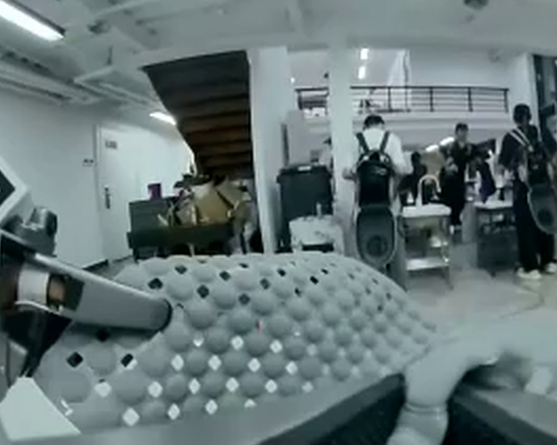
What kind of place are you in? A large indoor workspace
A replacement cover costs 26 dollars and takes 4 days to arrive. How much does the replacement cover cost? The replacement cover costs 26 dollars.
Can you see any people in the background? Yes, there are several people in the background.
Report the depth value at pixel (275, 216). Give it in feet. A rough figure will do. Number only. 12
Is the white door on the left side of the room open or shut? The white door looks shut.
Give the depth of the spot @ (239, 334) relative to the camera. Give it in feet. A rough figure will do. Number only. 1
